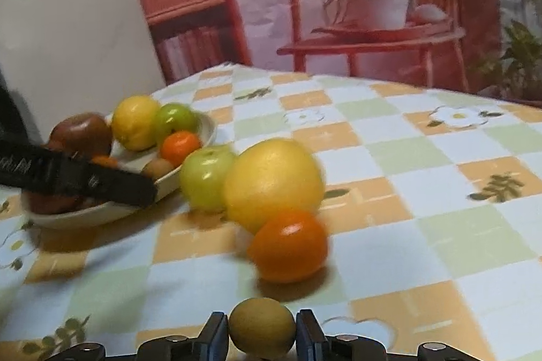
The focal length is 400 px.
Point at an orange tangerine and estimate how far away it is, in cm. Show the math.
Position in the image: (290, 246)
Edge pixels: (255, 266), (326, 228)
Span in the image = sqrt((326 - 255)**2 + (266 - 228)**2) = 81 px
Physical span ~ 4.0 cm
Depth = focal length * physical span / span in the image = 400 * 4.0 / 81 = 19.8 cm
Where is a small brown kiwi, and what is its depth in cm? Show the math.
Position in the image: (262, 325)
Edge pixels: (262, 298), (262, 359)
Span in the image = 359 - 298 = 61 px
Physical span ~ 2.2 cm
Depth = focal length * physical span / span in the image = 400 * 2.2 / 61 = 14.4 cm
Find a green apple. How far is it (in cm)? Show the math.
Position in the image: (207, 179)
Edge pixels: (197, 211), (212, 145)
Span in the image = sqrt((212 - 197)**2 + (211 - 145)**2) = 68 px
Physical span ~ 4.6 cm
Depth = focal length * physical span / span in the image = 400 * 4.6 / 68 = 27.1 cm
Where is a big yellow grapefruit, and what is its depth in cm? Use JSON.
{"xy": [274, 185], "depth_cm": 21.7}
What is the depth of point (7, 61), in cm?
108.3
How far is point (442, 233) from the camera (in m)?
0.22
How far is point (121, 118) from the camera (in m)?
0.37
